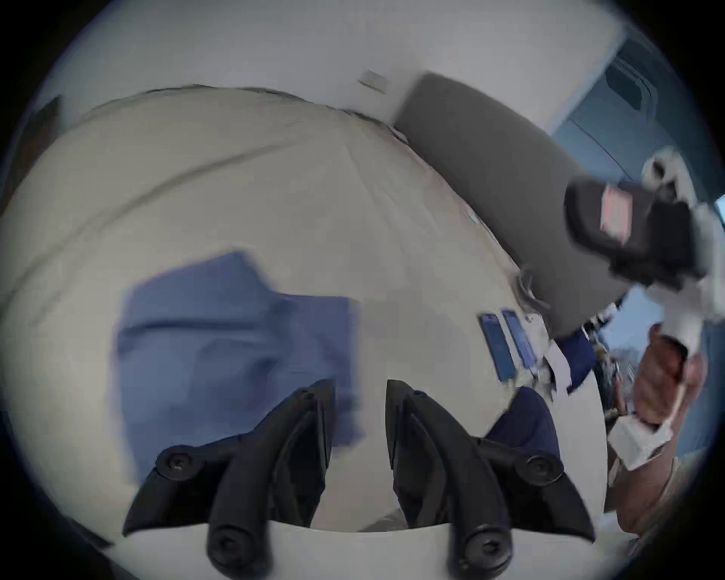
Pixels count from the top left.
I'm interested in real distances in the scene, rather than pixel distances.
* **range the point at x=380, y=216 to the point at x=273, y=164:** 251 mm
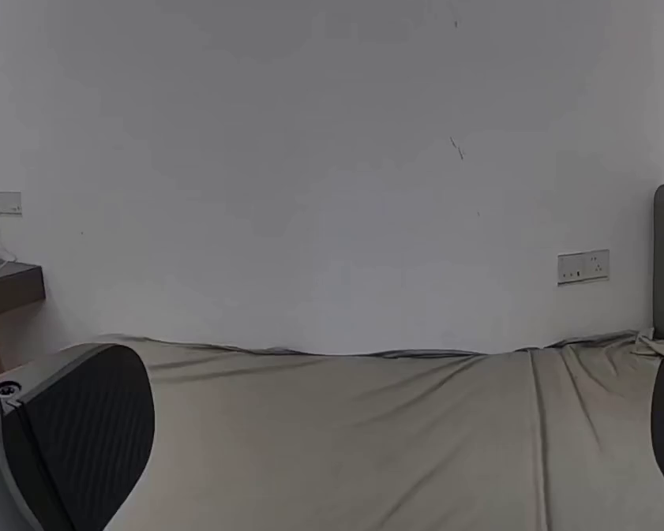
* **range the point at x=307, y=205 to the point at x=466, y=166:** 499 mm
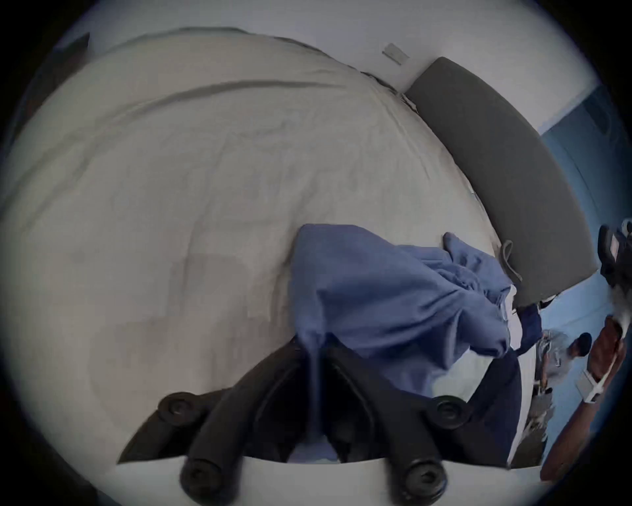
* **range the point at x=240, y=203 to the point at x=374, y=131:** 309 mm
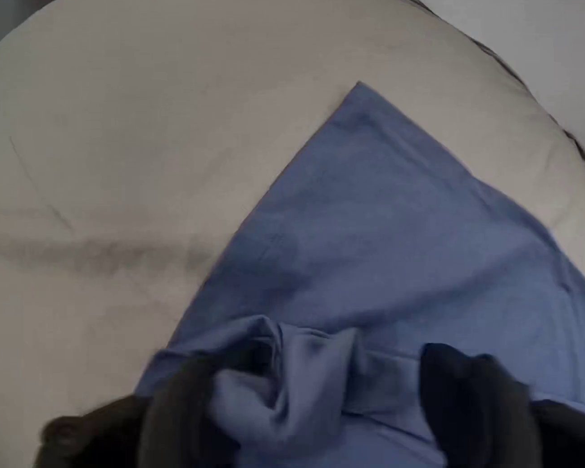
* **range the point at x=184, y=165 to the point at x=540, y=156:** 526 mm
